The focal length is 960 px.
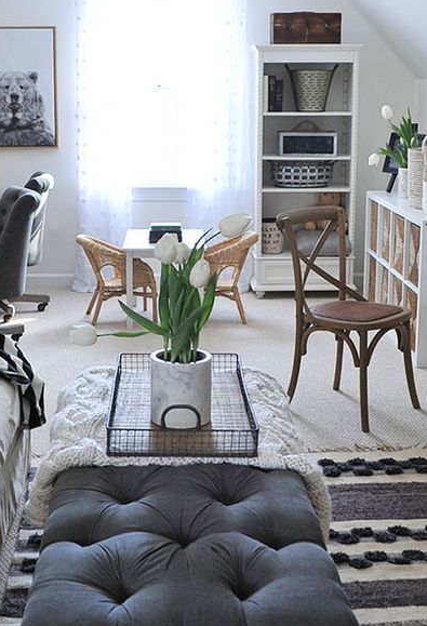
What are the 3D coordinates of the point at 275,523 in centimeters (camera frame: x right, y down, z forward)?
(14, 48, 224)

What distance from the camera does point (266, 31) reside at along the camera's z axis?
688 centimetres

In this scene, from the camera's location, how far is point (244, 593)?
200 cm

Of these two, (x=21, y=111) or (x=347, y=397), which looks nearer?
(x=347, y=397)

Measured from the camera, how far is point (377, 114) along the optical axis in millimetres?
6953

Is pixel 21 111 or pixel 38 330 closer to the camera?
pixel 38 330

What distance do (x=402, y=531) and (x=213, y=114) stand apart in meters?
4.31

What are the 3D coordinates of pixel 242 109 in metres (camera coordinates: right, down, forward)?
(0.21, -1.48, 6.91)

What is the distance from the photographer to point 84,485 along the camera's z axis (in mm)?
2415

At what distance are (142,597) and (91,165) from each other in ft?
17.5

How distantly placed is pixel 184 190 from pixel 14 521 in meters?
3.93

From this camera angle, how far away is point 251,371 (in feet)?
10.9

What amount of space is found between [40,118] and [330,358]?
3.00 meters

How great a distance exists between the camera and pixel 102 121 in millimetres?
6863

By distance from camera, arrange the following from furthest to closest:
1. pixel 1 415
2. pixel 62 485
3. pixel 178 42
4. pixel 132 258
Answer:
pixel 178 42 → pixel 132 258 → pixel 1 415 → pixel 62 485

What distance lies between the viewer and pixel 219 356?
11.4ft

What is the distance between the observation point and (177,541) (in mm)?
2202

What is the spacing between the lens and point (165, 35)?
268 inches

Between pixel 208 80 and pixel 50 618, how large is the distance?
553 cm

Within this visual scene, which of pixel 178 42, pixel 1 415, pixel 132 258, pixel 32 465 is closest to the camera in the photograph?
pixel 1 415

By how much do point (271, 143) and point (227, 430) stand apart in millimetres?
4526

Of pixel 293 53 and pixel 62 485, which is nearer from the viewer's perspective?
pixel 62 485

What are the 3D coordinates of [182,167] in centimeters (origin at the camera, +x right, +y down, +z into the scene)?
(-23, -107, 701)
